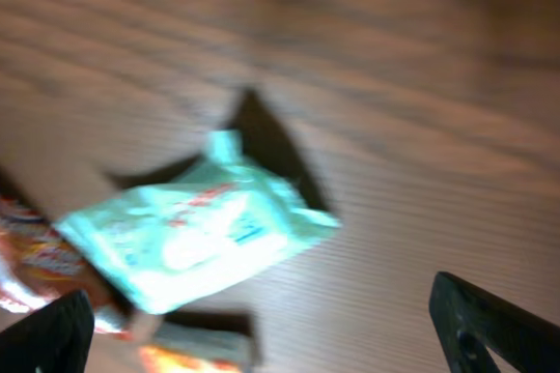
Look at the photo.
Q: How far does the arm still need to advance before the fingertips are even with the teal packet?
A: 0.069 m
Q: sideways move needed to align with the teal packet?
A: left: 0.035 m
